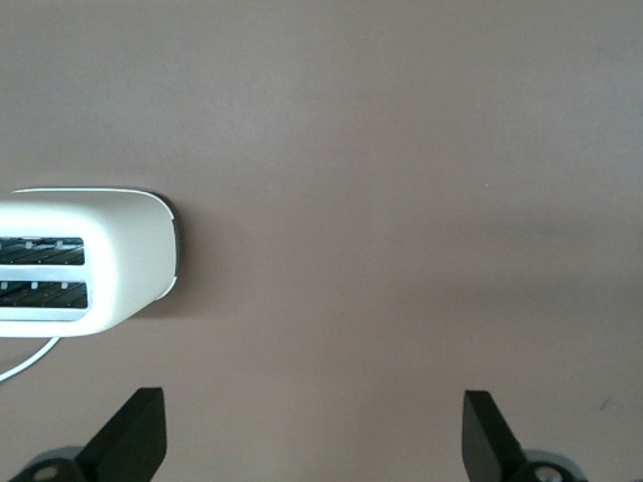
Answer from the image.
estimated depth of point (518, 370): 61.6 centimeters
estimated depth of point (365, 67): 57.0 centimeters
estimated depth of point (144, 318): 64.0 centimeters
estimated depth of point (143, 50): 58.6 centimeters
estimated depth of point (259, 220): 60.9 centimeters
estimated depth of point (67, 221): 46.6 centimeters
